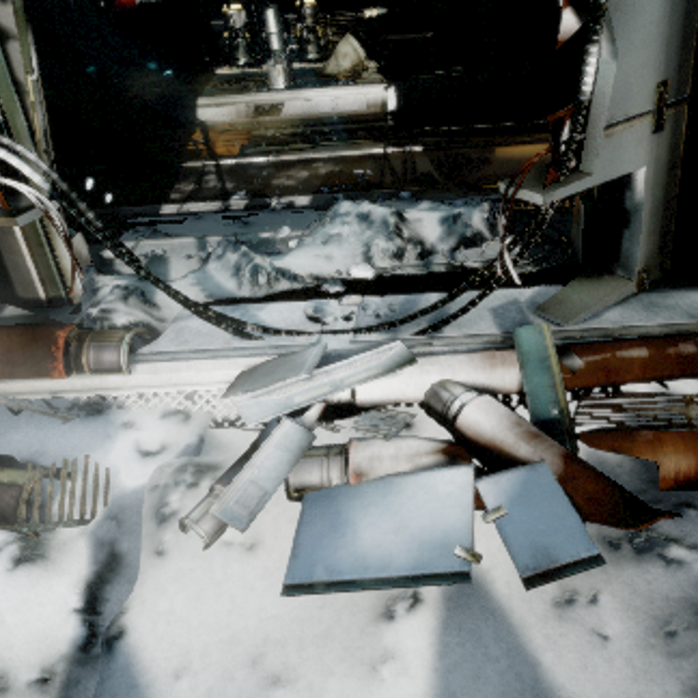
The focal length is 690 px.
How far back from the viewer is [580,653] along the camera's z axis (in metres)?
2.57

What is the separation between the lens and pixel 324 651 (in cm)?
282

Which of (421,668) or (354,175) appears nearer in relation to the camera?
(421,668)

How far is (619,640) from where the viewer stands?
253 centimetres

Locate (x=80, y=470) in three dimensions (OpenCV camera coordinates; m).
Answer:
(-1.34, 0.60, 3.70)

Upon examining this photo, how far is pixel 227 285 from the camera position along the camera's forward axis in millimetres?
4678

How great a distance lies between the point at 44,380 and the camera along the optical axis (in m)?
4.15

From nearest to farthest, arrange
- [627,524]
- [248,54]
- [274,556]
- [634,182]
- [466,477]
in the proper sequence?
[627,524]
[466,477]
[274,556]
[634,182]
[248,54]

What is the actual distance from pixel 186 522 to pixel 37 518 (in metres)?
0.65

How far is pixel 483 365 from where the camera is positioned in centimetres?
360

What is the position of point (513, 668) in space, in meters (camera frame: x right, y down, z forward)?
(0.63, 1.18, 2.61)

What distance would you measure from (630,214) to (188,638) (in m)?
3.12

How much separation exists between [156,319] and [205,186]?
13.6 feet

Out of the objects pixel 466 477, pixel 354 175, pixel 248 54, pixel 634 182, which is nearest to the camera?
pixel 466 477

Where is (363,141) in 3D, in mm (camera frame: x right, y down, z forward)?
(221, -2776, 8958)

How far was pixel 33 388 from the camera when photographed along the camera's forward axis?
4.15 m

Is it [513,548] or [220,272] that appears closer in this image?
[513,548]

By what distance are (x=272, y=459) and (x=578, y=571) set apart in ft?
4.65

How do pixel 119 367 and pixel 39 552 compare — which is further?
pixel 119 367

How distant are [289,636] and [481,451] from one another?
1151 mm

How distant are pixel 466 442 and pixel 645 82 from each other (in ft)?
6.66

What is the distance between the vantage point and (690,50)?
134 inches

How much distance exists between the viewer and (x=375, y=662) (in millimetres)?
2720
